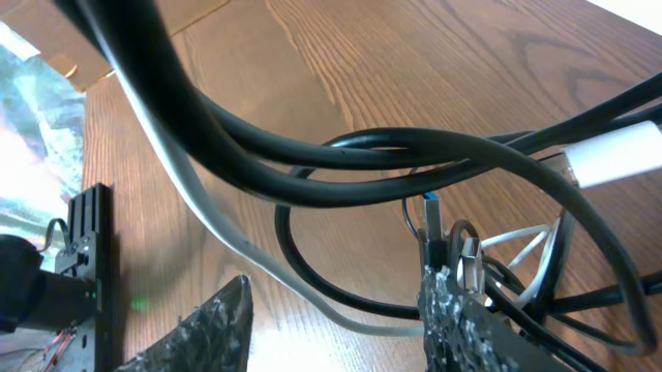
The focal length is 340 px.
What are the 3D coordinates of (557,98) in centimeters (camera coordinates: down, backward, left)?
(-9.8, -37.9, -26.1)

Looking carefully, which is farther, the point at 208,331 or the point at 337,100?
the point at 337,100

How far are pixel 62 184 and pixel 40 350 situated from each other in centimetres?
76.9

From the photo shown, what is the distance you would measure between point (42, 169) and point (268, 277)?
2.994 feet

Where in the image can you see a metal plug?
(467,257)

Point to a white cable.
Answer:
(207,211)

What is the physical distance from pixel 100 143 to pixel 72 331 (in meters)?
0.367

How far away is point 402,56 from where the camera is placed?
49.0 cm

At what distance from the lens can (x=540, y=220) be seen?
0.322 meters

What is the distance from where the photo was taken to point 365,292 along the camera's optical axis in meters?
0.340

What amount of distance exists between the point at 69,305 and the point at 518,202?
514 millimetres

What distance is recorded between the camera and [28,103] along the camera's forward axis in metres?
0.784

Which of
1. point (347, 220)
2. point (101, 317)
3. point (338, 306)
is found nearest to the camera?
point (338, 306)

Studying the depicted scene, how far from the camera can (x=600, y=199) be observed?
12.34 inches

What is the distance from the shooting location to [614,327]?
0.871ft

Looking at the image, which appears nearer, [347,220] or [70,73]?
[347,220]

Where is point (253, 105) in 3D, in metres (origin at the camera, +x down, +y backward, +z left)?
(-0.126, -0.540, 0.119)

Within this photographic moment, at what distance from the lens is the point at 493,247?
32.3 cm

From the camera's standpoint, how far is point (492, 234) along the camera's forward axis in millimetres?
330
